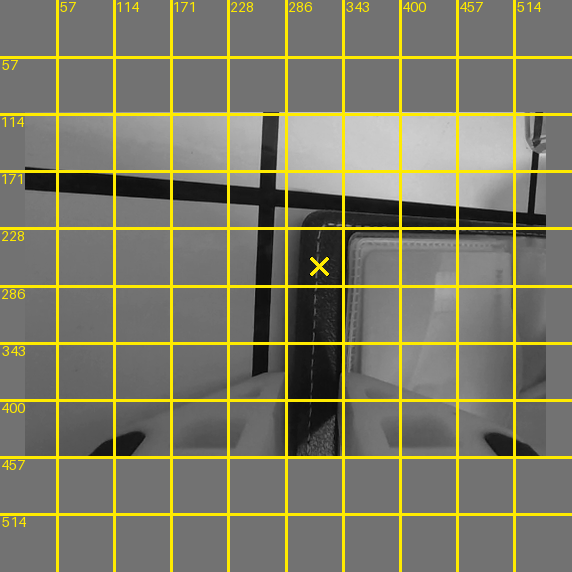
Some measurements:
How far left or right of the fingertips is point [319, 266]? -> 0.1 cm to the right
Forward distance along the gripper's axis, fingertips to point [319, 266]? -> 1.2 cm
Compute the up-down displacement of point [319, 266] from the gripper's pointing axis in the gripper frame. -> 2.7 cm up
